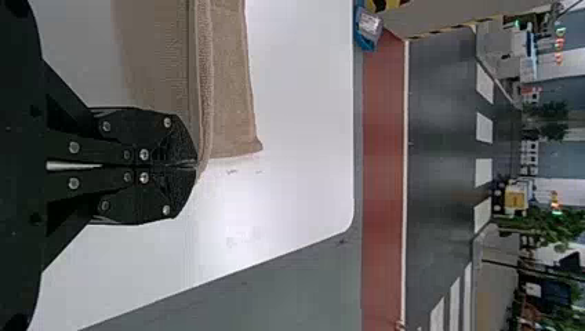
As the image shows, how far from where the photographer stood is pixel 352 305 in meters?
2.272

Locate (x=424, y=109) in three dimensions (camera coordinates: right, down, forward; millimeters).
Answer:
(1461, -627, 3428)

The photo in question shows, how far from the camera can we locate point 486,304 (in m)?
6.728

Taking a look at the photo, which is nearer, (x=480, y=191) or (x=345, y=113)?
(x=345, y=113)

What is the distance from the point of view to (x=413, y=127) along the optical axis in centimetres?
318.4

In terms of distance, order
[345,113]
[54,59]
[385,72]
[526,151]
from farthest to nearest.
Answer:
[526,151] → [385,72] → [345,113] → [54,59]

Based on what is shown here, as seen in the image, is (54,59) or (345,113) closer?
(54,59)

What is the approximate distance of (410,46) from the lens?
3.078 meters

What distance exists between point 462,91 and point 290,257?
4526mm

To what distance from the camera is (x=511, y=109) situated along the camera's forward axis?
10.288 metres

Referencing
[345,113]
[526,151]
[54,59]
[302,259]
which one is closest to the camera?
[54,59]

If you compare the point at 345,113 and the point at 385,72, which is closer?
the point at 345,113

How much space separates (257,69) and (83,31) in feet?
0.711

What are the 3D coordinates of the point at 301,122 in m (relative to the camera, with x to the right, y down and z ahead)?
(0.008, -0.073, 0.523)

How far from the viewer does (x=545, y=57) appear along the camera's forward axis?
34.738ft

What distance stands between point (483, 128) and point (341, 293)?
5863mm

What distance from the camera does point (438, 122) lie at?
388.2cm

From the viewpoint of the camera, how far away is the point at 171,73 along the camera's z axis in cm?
32.6

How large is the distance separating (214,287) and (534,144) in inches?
599.69

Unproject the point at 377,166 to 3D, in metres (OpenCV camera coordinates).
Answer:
(0.684, 0.017, 2.550)

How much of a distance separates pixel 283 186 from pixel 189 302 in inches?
40.16

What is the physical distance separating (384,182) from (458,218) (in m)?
2.961

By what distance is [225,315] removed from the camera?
4.523 ft
